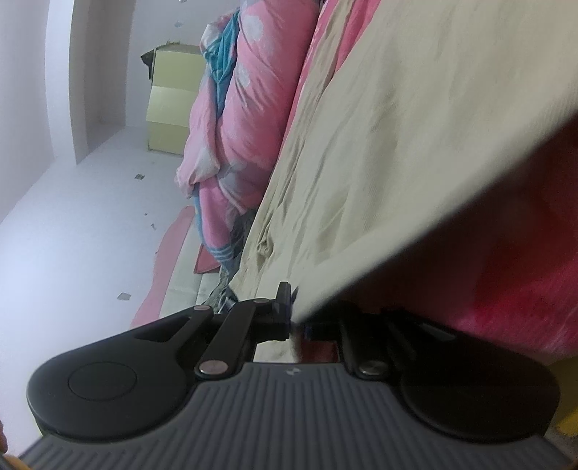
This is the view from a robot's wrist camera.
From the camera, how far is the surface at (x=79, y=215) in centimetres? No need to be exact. about 170 cm
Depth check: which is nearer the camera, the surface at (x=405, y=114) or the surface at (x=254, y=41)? the surface at (x=405, y=114)
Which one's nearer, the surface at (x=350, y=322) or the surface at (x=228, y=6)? the surface at (x=350, y=322)
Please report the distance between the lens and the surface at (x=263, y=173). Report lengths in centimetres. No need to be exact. about 83 cm
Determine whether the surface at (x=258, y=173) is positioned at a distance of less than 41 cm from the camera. no
